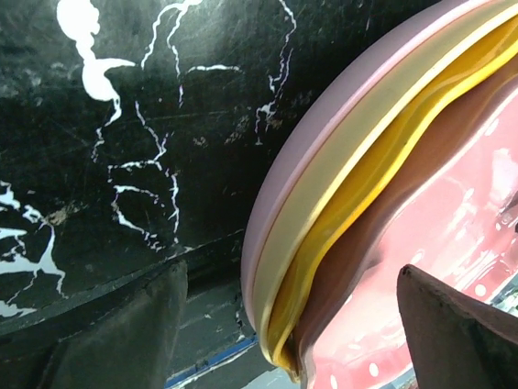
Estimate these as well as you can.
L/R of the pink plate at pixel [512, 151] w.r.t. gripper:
right
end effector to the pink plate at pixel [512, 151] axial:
2.0 in
